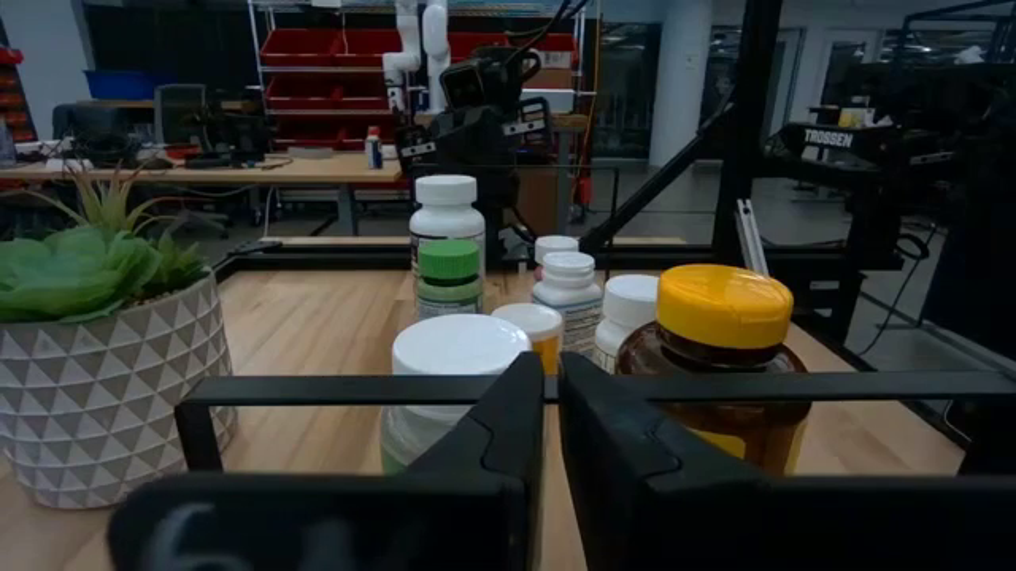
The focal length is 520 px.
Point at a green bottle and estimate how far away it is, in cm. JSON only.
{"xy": [450, 286], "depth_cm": 35.5}
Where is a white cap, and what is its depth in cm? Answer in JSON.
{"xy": [446, 189], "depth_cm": 42.1}
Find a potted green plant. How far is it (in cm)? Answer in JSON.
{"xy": [111, 311], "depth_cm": 28.7}
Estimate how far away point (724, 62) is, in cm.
496.0
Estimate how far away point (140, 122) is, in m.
3.487
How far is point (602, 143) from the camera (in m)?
5.245
